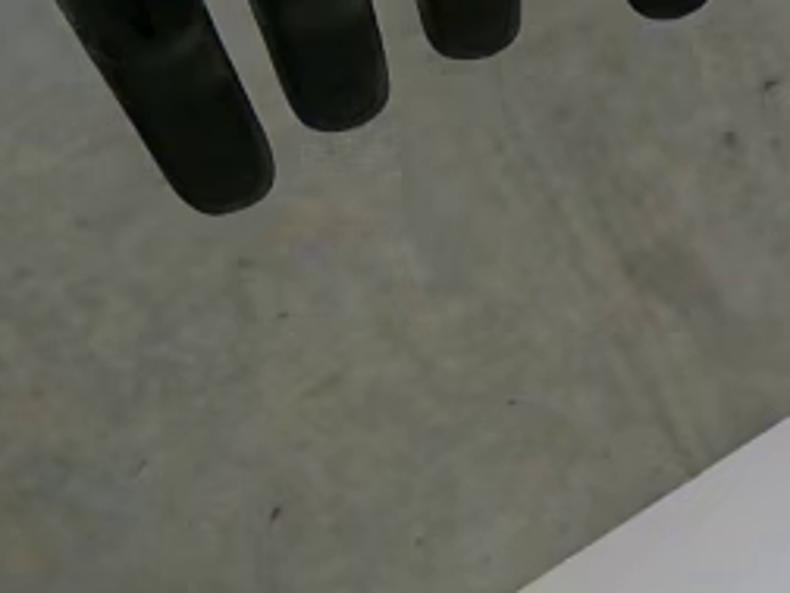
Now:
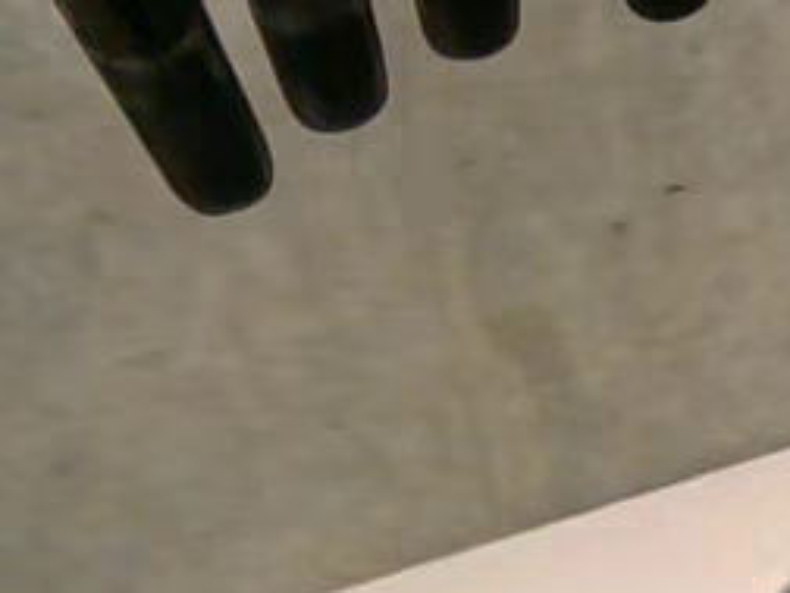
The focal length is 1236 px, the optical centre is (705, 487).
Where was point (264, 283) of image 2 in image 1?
[409, 286]
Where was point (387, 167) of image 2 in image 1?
[495, 137]
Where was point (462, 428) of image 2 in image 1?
[631, 375]
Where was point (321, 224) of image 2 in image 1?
[445, 213]
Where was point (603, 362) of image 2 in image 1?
[748, 273]
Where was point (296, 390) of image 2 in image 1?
[466, 381]
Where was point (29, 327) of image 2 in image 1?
[210, 387]
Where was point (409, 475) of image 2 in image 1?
[593, 435]
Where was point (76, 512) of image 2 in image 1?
[300, 551]
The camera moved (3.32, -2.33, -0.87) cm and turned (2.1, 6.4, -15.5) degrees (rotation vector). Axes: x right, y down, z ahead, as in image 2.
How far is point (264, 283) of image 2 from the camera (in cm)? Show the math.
In image 1: (409, 286)
Lens distortion: small
Corrected for the turn = (409, 286) rotated by (-2.1, -6.4, 15.5) degrees = (324, 234)
Parallax in x = 324 - 264 = 60 px
Pixels from centre = 324 - 705 = -381 px
Depth = (focal length × move right - pixels from centre × move ahead) / parallax = (1236 × 3.32 - (-381) × (-0.87)) / 60 = (4103.52 - 331.47) / 60 = 3772.05 / 60 = 62.9 cm
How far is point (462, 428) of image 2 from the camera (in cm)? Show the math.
In image 1: (631, 375)
Lens distortion: small
Corrected for the turn = (631, 375) rotated by (-2.1, -6.4, 15.5) degrees = (520, 384)
Parallax in x = 520 - 462 = 58 px
Pixels from centre = 520 - 705 = -185 px
Depth = (focal length × move right - pixels from centre × move ahead) / parallax = (1236 × 3.32 - (-185) × (-0.87)) / 58 = (4103.52 - 160.95) / 58 = 3942.57 / 58 = 68.0 cm
